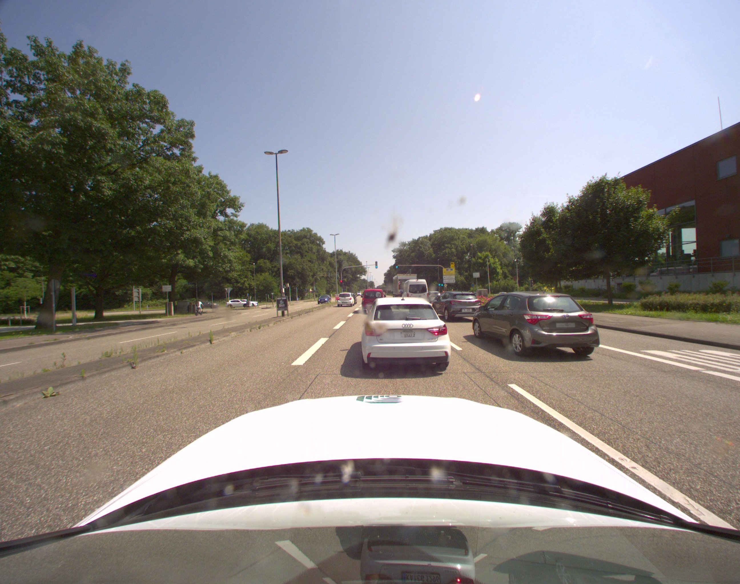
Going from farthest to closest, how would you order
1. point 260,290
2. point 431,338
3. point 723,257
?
point 260,290
point 723,257
point 431,338

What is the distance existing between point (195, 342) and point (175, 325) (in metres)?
13.9

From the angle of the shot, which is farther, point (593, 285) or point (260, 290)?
point (260, 290)

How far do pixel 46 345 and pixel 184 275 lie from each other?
25982 millimetres

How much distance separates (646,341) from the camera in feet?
26.6

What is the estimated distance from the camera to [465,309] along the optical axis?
44.8 ft

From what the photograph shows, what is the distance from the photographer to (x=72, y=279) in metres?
24.5

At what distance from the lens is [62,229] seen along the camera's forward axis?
1461cm

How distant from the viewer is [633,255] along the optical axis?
16432 mm

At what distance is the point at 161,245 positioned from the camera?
18.6 metres

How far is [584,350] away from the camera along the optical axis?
6.37 metres

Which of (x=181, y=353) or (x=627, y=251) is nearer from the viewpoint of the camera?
(x=181, y=353)

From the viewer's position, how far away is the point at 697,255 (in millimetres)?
22064

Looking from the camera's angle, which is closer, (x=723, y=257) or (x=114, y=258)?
(x=114, y=258)

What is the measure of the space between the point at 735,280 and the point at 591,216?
1192 cm

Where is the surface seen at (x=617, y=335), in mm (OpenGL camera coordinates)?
(8110, -1484, -9274)

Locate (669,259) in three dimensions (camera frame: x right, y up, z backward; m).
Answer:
(25.90, 2.66, -24.34)

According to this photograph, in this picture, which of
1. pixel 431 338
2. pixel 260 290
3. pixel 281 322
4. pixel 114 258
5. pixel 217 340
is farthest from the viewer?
pixel 260 290

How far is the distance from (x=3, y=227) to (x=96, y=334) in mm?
6962

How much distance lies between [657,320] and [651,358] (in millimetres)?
7473

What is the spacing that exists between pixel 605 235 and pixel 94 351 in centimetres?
2452

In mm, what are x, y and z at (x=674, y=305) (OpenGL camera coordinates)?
(13728, -703, -12703)

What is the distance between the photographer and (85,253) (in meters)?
16.3
